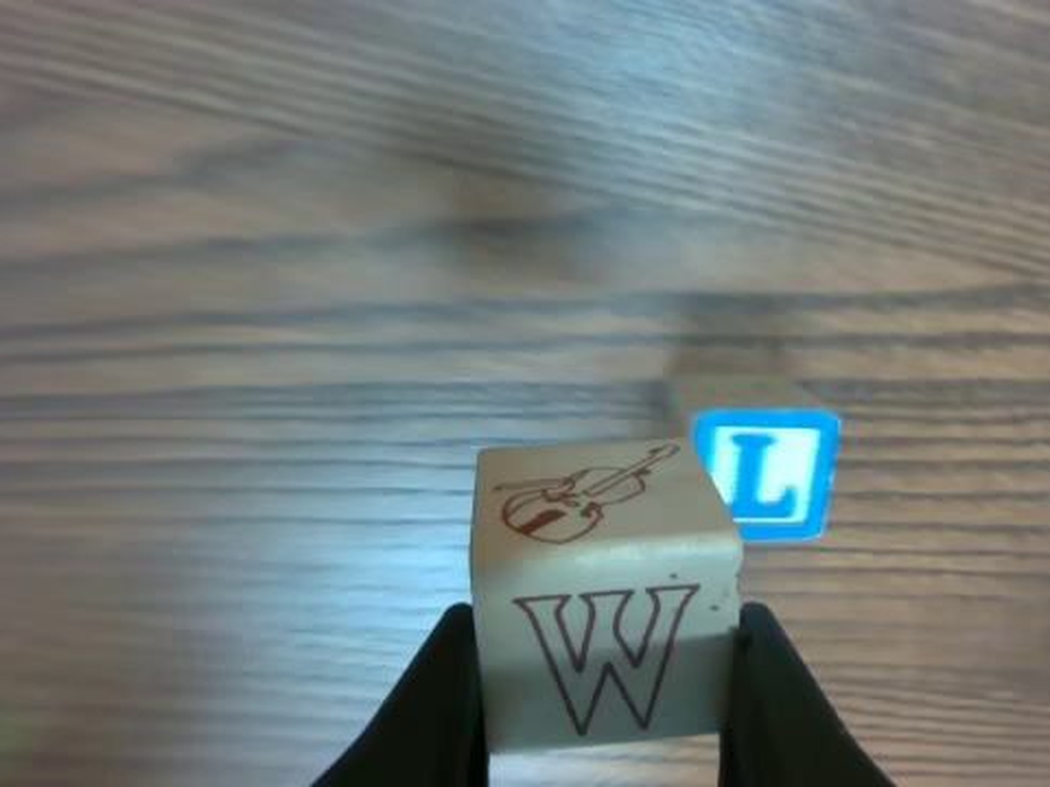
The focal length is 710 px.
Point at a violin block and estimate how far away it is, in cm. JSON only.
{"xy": [604, 534], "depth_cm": 7.7}
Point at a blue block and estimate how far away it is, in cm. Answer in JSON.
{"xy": [764, 449], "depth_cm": 14.2}
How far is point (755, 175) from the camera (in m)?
0.157
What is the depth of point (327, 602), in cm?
17.6
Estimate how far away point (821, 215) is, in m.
0.161
